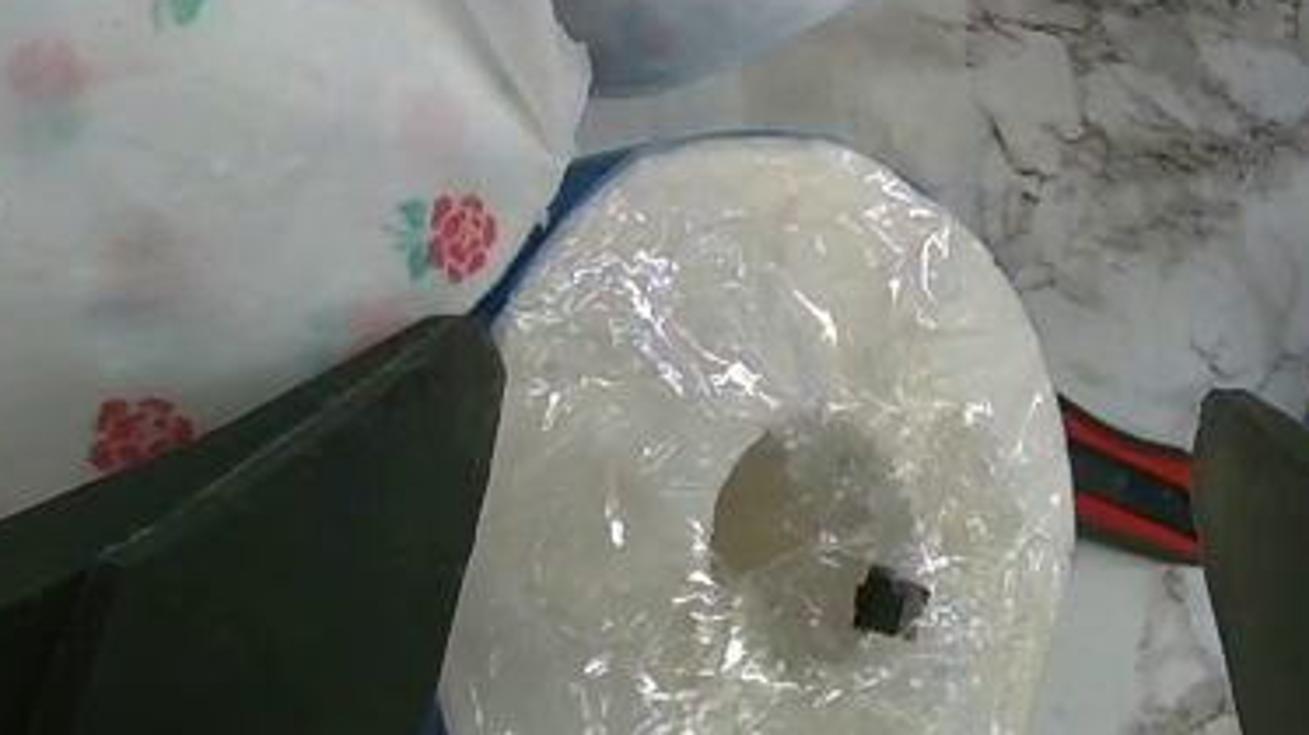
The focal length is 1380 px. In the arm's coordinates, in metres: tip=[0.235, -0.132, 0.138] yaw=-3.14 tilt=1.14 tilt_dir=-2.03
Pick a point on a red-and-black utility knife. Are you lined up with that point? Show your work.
Red-and-black utility knife: at (1128, 481)
Spot straight below the gripper: (677, 416)
Error right in the picture ≈ 0.216 m
Error up in the picture ≈ -0.027 m
Picture right, in the arm's axes = (cos(yaw), sin(yaw)) = (cos(-3.14), sin(-3.14)) = (-1.000, -0.002)
Picture up, in the arm's axes = (-sin(yaw), cos(yaw)) = (0.002, -1.000)
Move = error right * picture right + error up * picture up = 0.216 * (-1.000, -0.002) + (-0.027) * (0.002, -1.000) = (-0.216, 0.027) m
Goal = tip + move = (0.235, -0.132) + (-0.216, 0.027) = (0.019, -0.105) m
Length of the move = sqrt((-0.216)^2 + 0.027^2) = 0.218 m
Lined up (within 0.02 m)? 0.218 >= 0.02, so no
